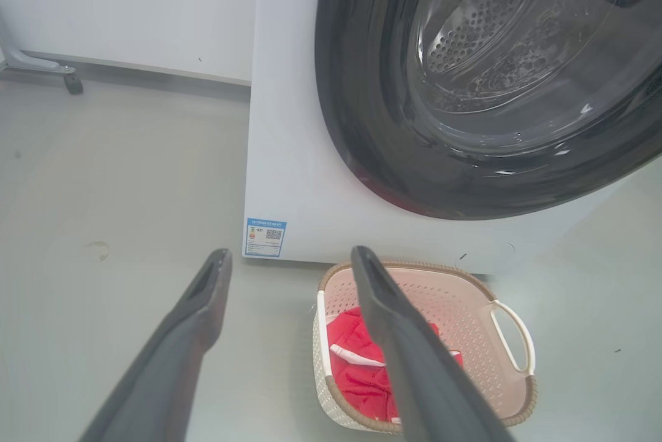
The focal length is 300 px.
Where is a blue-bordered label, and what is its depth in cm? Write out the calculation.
Position in the image: (265, 231)
Opposite edges: (246, 236), (282, 240)
Span in the image = sqrt((282 - 246)^2 + (240 - 236)^2) = 36 px
Actual span ≈ 6.6 cm
Distance = focal length * actual span / span in the image = 300 * 6.6 / 36 = 55.0 cm
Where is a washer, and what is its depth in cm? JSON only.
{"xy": [459, 118], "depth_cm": 37.6}
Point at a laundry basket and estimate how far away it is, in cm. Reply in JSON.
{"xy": [448, 295], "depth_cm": 53.3}
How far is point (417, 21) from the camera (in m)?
0.288
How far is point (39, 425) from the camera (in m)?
0.385
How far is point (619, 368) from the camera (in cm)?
60.7
